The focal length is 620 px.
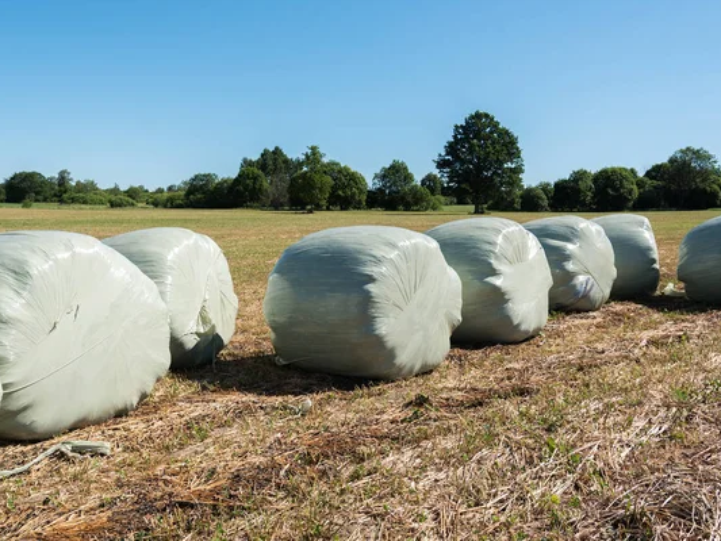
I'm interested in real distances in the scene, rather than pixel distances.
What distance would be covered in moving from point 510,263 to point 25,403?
463cm

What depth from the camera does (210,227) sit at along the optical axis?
120 ft

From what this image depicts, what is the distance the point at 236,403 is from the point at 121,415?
796 millimetres

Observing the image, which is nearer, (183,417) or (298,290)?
(183,417)

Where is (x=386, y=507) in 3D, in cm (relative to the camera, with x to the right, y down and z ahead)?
(12, 110, 290)

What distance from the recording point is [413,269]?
5.25 meters

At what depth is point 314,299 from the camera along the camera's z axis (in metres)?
5.01

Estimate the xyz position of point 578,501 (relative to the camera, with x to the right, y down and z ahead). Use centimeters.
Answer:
(102, 109, 296)

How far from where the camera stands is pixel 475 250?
20.8 ft

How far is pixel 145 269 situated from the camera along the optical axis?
517 cm

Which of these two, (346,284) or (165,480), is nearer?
(165,480)

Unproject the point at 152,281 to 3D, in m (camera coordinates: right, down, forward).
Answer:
(-1.58, 0.09, 4.70)

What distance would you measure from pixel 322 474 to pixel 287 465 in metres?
0.21

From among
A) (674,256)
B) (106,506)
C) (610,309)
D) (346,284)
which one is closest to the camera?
(106,506)

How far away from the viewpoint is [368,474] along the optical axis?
10.7ft

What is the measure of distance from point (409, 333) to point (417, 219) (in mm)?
44759

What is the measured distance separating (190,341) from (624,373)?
3.63m

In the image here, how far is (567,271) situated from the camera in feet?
26.2

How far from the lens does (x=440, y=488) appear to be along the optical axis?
10.1 feet

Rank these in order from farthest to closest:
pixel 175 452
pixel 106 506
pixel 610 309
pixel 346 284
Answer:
pixel 610 309, pixel 346 284, pixel 175 452, pixel 106 506

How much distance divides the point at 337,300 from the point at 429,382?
1.06m

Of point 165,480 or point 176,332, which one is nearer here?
point 165,480

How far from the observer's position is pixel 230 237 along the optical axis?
90.8ft
